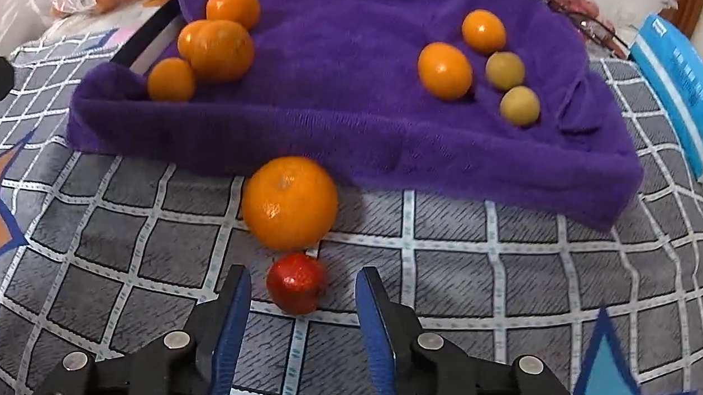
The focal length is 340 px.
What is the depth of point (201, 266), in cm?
14.8
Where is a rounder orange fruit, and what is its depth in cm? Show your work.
Location: (291, 202)
Edge pixels: (242, 203), (337, 203)
Span in pixels = 337 − 242 = 95 px
Real span ≈ 4.0 cm
Distance = focal length × real span / span in pixels = 340 × 4.0 / 95 = 14.3 cm
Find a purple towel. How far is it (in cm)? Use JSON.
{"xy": [331, 89], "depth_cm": 20.3}
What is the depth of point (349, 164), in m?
0.15
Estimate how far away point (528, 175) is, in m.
0.13
